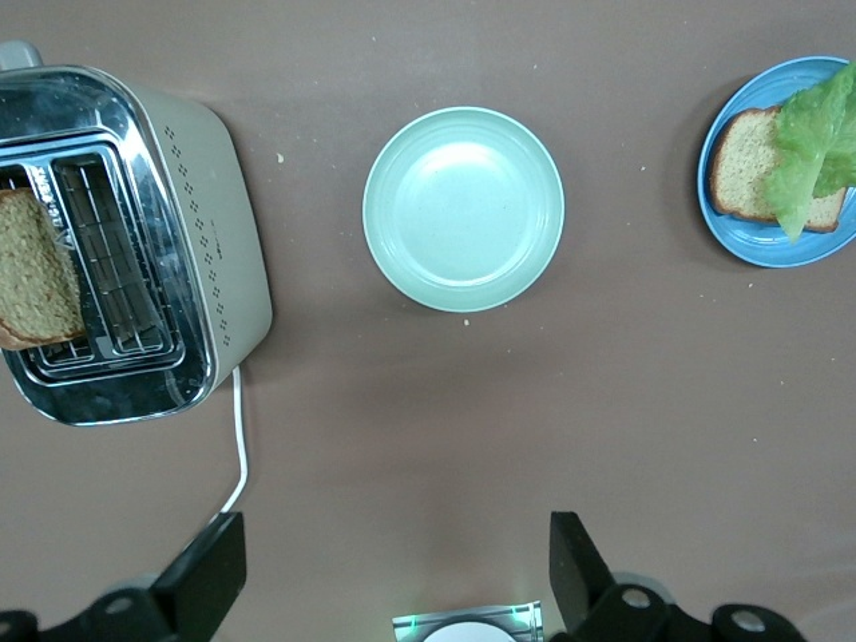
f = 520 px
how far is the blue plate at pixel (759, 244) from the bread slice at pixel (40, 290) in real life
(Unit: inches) 25.3 inches
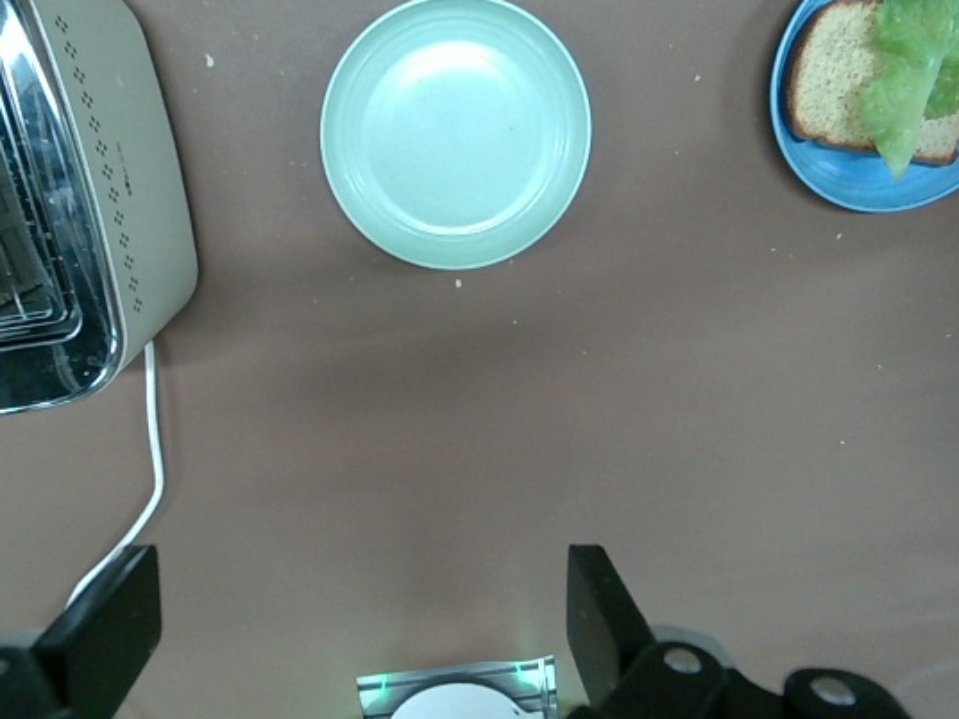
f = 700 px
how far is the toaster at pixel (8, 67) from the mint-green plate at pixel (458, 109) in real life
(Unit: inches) 11.7 inches
